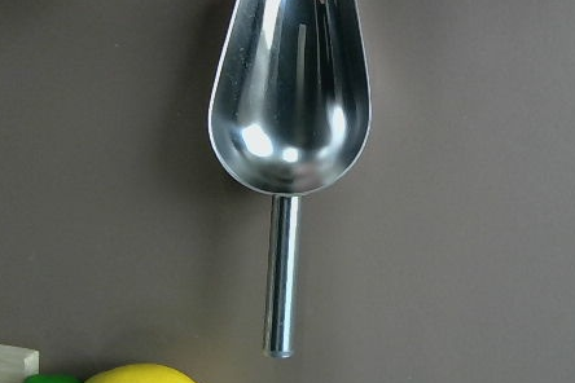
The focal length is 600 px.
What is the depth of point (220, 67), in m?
0.36
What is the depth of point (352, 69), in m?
0.36
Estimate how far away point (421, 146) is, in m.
0.39
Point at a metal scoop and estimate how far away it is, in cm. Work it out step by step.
Location: (290, 96)
Edge pixels: (211, 142), (344, 173)
Size in the image = √((344 - 211)² + (173 - 142)²) = 137 px
Actual size ≈ 8.1 cm
Depth = focal length × actual size / size in the image = 600 × 8.1 / 137 = 35.5 cm
